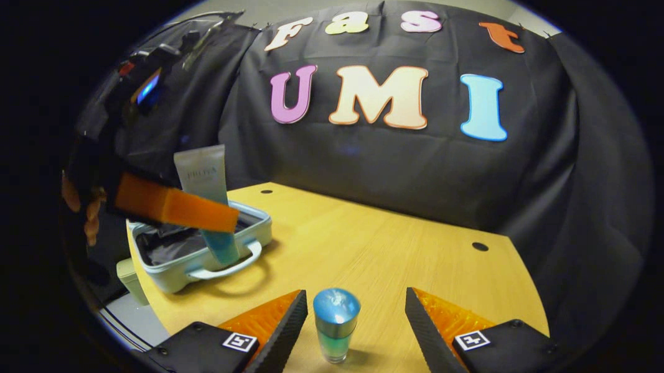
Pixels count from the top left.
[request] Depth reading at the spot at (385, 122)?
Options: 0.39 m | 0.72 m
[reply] 0.72 m
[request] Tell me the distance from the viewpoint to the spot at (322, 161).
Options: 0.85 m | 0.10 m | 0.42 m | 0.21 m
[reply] 0.85 m
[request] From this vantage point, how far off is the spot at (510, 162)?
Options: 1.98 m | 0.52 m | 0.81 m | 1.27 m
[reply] 0.52 m
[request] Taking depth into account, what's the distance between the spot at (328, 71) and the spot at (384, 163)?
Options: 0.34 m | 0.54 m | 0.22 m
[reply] 0.54 m
